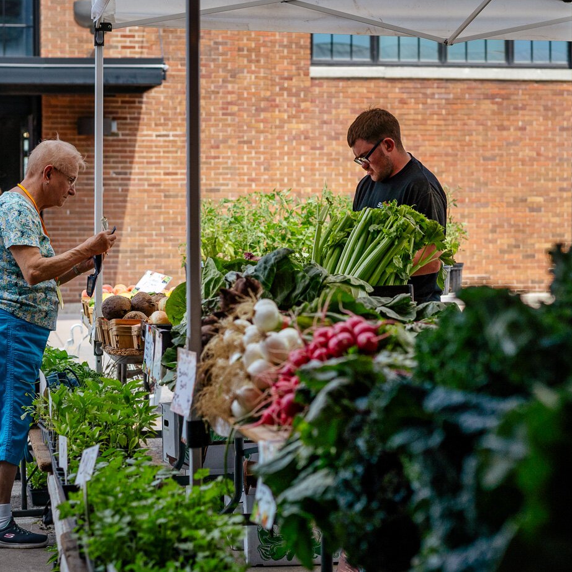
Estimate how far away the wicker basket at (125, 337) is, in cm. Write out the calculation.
Edges: (103, 335), (142, 335)
Real size ≈ 20.0 cm
Apparent size = 142 − 103 = 39 px
Focal length ≈ 920 px
Distance = focal length × real size / apparent size = 920 × 20.0 / 39 = 471.8 cm
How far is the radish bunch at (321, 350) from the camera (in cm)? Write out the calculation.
Edges: (257, 423), (376, 323)
Real size ≈ 40.2 cm
Apparent size = √((376 − 257)² + (423 − 323)²) = 155 px
Distance = focal length × real size / apparent size = 920 × 40.2 / 155 = 238.6 cm
